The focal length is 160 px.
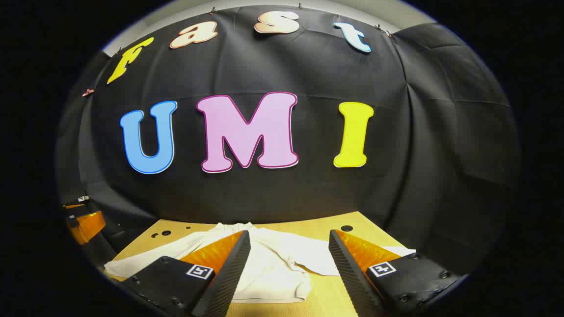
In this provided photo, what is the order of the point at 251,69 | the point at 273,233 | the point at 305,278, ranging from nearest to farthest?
the point at 305,278 → the point at 251,69 → the point at 273,233

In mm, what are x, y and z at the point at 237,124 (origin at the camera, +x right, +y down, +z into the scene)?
(-151, -131, 504)

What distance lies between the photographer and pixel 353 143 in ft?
1.918

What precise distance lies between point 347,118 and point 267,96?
319 mm

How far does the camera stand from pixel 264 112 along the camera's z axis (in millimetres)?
512

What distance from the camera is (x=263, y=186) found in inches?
23.14

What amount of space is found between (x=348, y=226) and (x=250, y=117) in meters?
0.620

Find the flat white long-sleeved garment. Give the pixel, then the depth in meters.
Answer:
[276,273], 0.329 meters

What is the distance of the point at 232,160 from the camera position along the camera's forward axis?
1.753 feet

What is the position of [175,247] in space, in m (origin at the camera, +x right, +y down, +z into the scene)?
(-0.421, 0.386, 0.411)

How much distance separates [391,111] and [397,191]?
0.458m

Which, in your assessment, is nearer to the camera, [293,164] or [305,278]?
[305,278]

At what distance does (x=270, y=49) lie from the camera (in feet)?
1.525

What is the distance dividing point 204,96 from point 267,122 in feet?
0.841

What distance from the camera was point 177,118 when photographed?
46.9 cm

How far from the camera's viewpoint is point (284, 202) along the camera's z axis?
62.5cm

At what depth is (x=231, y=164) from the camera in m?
0.534

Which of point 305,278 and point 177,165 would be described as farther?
point 177,165
